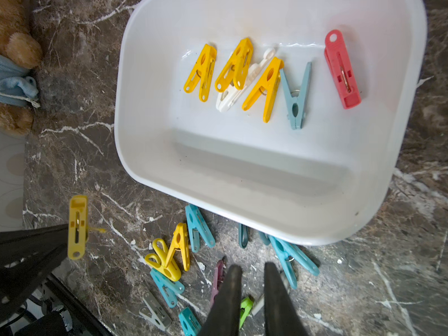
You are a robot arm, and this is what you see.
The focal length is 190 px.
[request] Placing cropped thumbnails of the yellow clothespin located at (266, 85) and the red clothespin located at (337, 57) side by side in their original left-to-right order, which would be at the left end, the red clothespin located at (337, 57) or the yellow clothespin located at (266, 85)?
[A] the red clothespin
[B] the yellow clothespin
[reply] B
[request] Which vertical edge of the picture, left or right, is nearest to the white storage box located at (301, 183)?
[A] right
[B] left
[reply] A
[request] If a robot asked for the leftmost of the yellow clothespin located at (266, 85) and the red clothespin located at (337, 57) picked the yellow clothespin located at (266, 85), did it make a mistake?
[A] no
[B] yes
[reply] A
